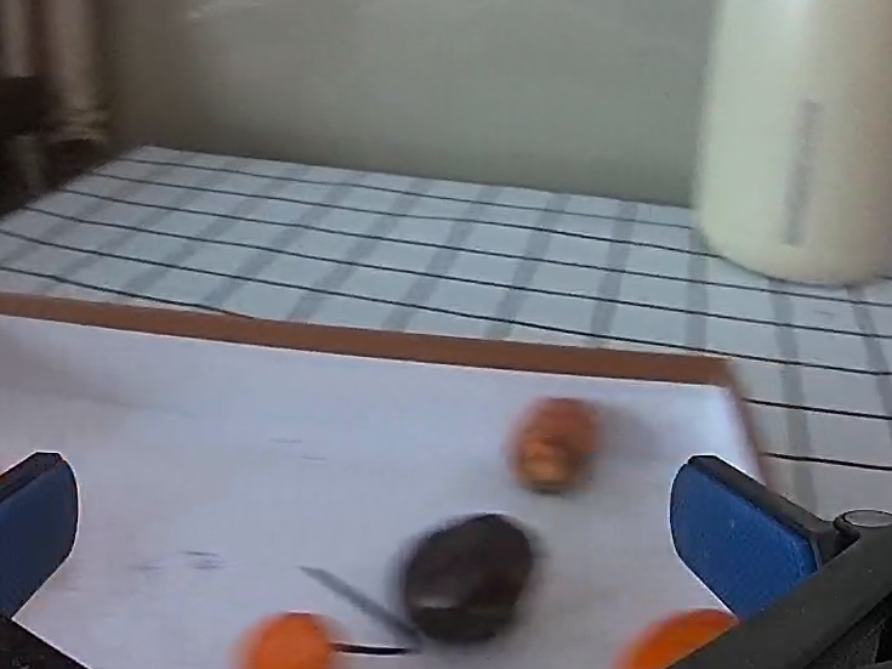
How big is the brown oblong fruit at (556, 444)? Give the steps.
Actual span ~ 3.4 cm
Endpoints: (556, 397), (556, 493)
Span in pixels = 493 - 397 = 96 px
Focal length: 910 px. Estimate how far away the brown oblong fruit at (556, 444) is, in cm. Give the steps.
Distance from the camera = focal length * actual span / span in pixels = 910 * 3.4 / 96 = 32.2 cm
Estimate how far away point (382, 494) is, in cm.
31.0
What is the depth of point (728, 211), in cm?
49.1
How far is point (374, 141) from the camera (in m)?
0.687
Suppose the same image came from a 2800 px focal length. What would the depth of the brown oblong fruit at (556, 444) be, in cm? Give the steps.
Distance from the camera = focal length * actual span / span in pixels = 2800 * 3.4 / 96 = 99.2 cm
